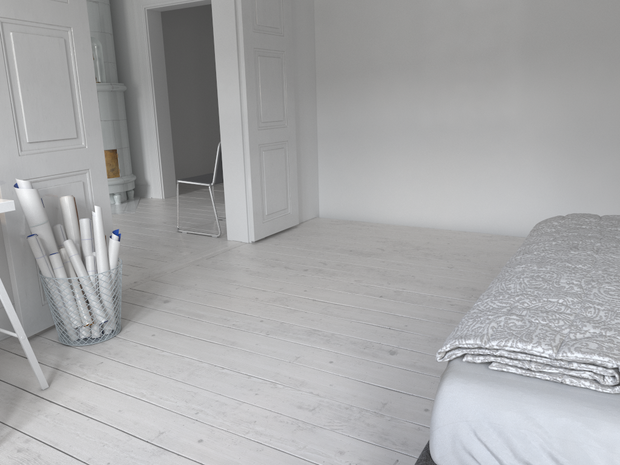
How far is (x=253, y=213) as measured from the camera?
421 cm

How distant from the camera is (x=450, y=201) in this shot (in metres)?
4.54

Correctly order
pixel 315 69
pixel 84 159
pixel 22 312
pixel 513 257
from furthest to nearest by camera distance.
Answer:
pixel 315 69 > pixel 84 159 > pixel 22 312 > pixel 513 257

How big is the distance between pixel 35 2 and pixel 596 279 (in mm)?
2608

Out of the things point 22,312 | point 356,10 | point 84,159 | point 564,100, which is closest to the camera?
point 22,312

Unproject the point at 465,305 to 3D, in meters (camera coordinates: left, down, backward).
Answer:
(-0.83, 0.40, -2.89)

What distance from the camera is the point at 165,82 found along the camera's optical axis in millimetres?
6297

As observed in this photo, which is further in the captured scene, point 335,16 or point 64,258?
point 335,16

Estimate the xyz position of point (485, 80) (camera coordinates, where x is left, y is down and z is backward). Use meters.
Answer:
(-1.37, -1.17, -4.18)

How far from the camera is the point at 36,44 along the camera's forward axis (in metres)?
2.53

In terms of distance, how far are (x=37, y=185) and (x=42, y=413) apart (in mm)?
1128

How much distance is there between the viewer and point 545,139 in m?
4.06

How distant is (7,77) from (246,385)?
173 centimetres

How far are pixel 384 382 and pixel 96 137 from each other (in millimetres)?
1994

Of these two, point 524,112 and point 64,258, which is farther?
point 524,112

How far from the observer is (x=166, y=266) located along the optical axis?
3.74 metres

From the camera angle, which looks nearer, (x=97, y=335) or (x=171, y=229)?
(x=97, y=335)

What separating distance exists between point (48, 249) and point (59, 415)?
84 centimetres

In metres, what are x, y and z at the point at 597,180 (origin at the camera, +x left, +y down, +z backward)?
(-2.11, -0.37, -3.94)

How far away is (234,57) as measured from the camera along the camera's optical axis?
3979mm

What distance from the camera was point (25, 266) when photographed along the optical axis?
2549 mm

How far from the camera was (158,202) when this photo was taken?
6216mm

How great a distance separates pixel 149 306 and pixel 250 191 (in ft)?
4.70
